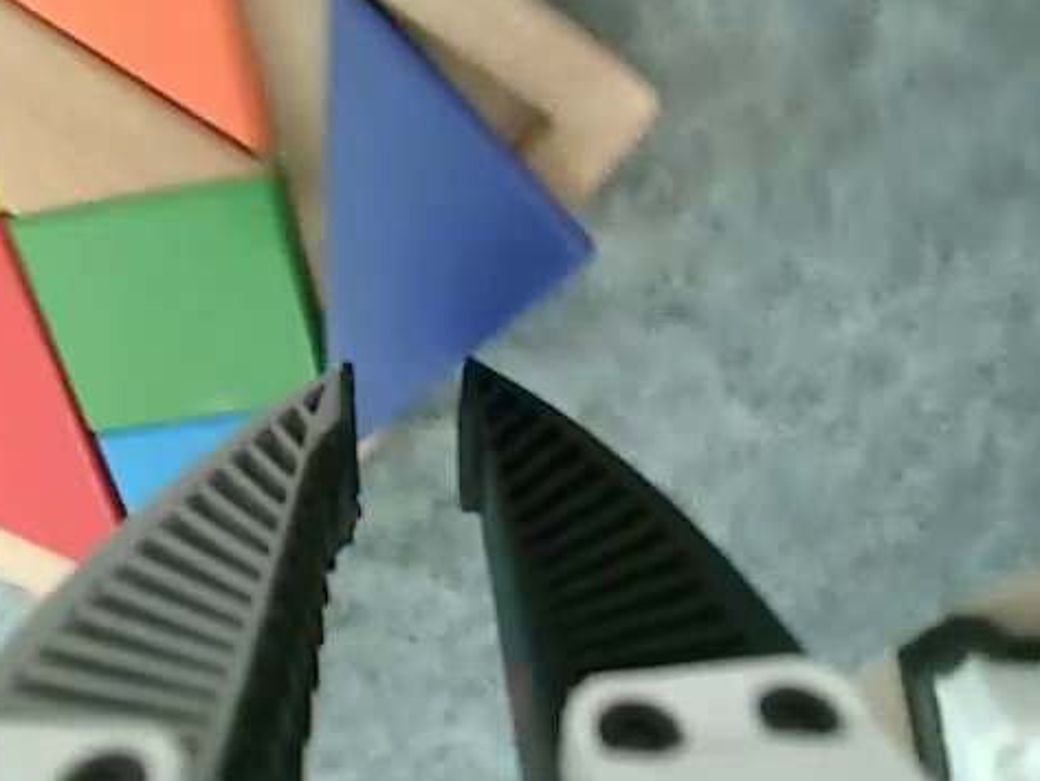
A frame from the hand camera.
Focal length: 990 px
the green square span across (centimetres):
3.6
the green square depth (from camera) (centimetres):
13.5
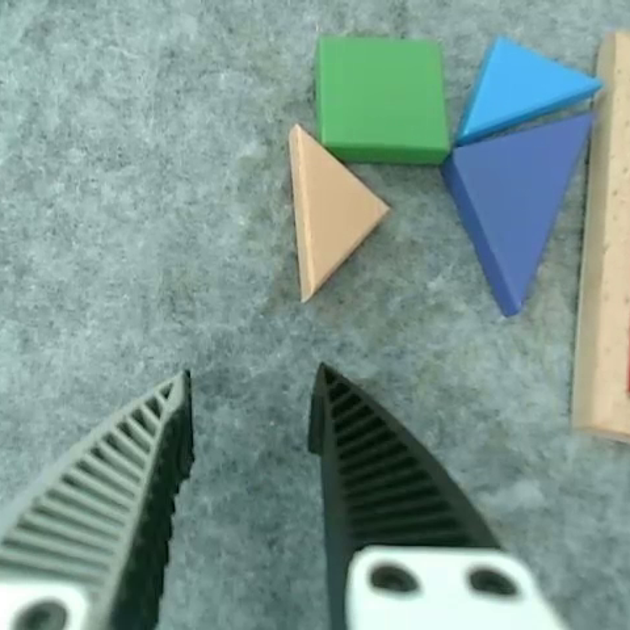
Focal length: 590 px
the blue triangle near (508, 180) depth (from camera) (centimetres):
16.2
